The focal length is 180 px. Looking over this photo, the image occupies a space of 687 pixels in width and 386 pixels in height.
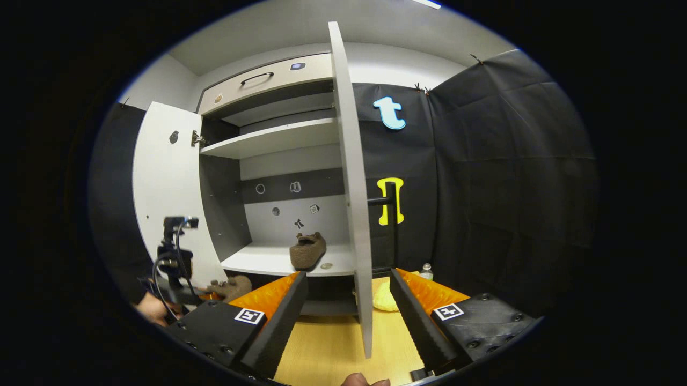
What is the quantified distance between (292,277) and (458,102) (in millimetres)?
1232

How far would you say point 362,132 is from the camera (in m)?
1.029

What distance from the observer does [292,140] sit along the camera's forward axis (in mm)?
538

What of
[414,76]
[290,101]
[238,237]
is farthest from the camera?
[414,76]

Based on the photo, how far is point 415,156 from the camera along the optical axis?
1.067 metres

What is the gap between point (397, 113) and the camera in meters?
1.039

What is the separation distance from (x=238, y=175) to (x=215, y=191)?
19.4cm

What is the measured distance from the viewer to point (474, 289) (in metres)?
0.673

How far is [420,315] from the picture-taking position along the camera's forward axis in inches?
2.56

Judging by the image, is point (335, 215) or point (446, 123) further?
point (446, 123)

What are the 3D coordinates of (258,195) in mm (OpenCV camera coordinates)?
(-388, -6, 709)

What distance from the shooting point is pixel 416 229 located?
1102 mm

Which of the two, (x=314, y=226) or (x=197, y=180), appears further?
(x=314, y=226)

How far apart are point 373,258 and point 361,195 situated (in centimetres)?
105.7

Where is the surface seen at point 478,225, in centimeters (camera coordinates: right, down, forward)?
(75.1, 18.4, 73.9)

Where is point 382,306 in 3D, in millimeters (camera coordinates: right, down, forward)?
(164, 528, 582)

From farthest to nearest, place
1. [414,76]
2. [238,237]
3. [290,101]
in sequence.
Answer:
1. [414,76]
2. [238,237]
3. [290,101]

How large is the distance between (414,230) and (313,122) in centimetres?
101.6

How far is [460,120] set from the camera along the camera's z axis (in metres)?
0.783

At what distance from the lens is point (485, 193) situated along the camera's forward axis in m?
0.682

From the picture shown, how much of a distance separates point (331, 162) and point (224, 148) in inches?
16.85

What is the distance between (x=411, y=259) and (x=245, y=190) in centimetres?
118.2

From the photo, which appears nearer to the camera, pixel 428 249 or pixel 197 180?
pixel 197 180
